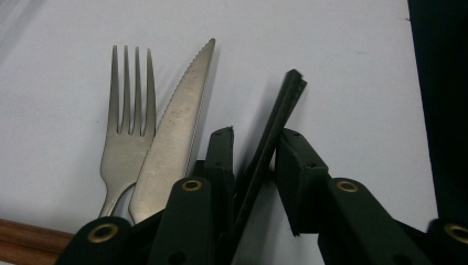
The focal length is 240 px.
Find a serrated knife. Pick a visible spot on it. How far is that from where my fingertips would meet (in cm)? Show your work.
Where the fingertips would meet: at (255, 146), depth ≈ 11.2 cm
Serrated knife: at (162, 170), depth ≈ 10.6 cm
Forward = object depth - fingertip depth = 10.6 - 11.2 = -0.6 cm
Right of the fingertips ≈ -4.2 cm
Down from the fingertips ≈ 1.1 cm
Straight-line distance = √(forward² + right² + down²) = √((-0.6)² + (-4.2)² + 1.1²) = 4.4 cm
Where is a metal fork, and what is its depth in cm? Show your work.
Location: (129, 140)
Edges: (107, 130), (153, 135)
Size in the image = √((153 - 107)² + (135 - 130)²) = 46 px
True size ≈ 2.3 cm
Depth = focal length × true size / size in the image = 240 × 2.3 / 46 = 12.0 cm
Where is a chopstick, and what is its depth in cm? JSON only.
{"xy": [33, 245], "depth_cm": 8.5}
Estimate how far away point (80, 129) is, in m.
0.12
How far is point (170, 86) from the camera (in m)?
0.13
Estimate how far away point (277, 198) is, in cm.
9.6
